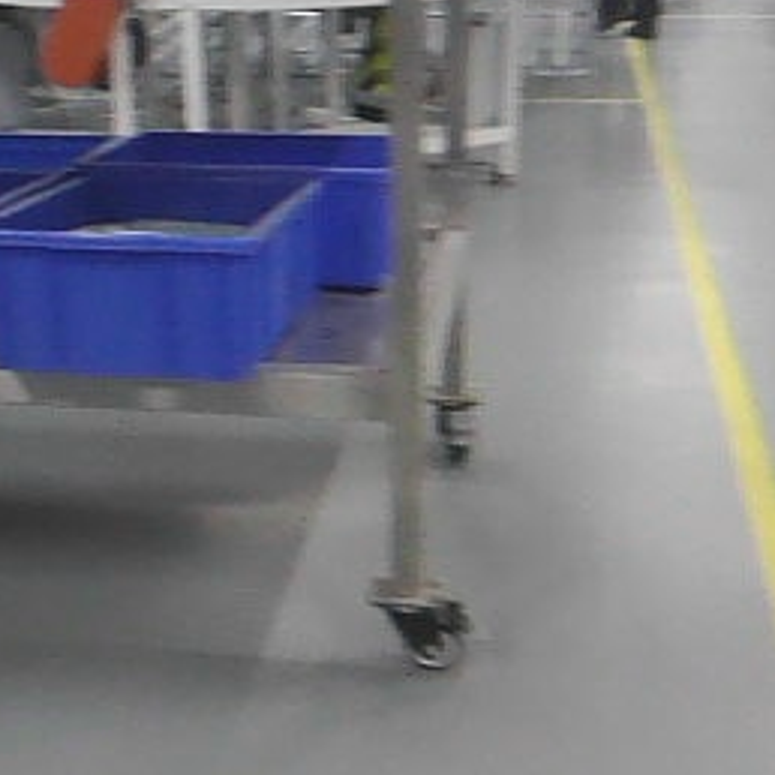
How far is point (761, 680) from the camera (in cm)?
188.4
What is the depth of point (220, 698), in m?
1.869
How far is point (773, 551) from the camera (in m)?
2.220
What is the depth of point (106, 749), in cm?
175.5
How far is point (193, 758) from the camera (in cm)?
175.0
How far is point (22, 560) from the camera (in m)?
2.268
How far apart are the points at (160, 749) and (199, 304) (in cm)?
53.1
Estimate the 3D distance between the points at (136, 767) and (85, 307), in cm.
54.3
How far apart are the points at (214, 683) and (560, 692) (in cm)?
43.5
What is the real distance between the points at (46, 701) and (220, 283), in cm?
57.8
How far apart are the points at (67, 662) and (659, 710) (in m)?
0.766
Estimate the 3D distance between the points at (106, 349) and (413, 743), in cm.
58.9
